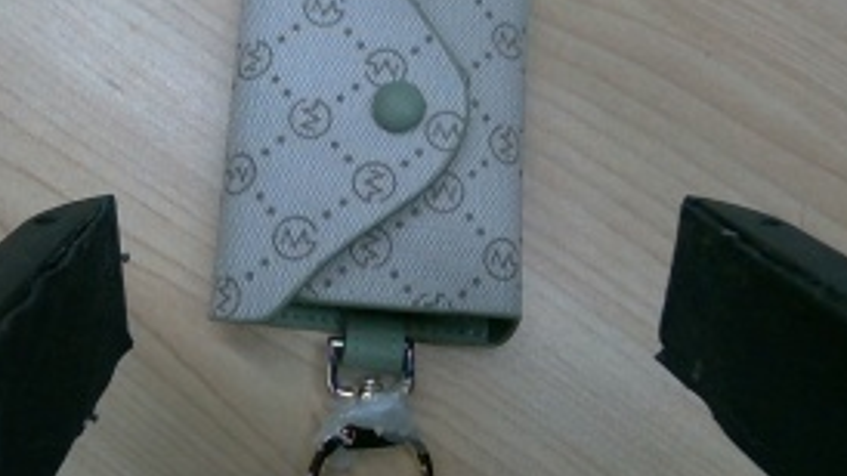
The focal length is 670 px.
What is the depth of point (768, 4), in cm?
17.5
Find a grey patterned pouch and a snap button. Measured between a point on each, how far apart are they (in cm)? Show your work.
Grey patterned pouch: pixel (372, 177), depth ≈ 12.9 cm
Snap button: pixel (397, 100), depth ≈ 13.2 cm
Gap in the image plane ≈ 1.6 cm
Depth gap = 13.2 - 12.9 = 0.3 cm
Total distance = √(gap in the image plane² + depth gap²) = √(1.6² + 0.3²) = 1.6 cm
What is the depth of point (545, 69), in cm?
16.5
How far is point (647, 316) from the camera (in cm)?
15.5
